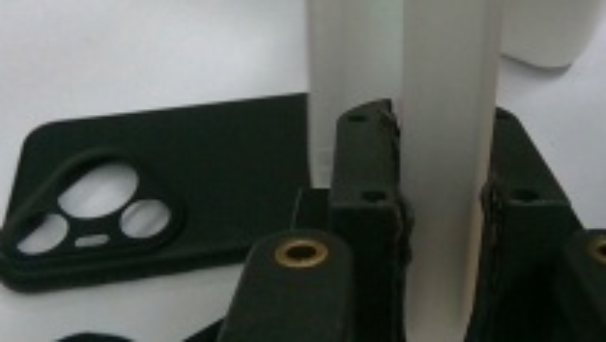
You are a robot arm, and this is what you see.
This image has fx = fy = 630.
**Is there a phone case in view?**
Yes, there is.

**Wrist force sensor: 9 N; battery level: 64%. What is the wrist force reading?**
9 N.

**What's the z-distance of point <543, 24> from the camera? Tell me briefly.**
Depth: 26.6 cm.

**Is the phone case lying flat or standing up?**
Lying flat.

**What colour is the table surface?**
White.

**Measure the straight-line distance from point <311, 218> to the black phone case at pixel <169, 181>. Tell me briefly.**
Looks like 16.0 cm.

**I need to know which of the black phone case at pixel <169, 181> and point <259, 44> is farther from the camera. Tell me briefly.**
point <259, 44>

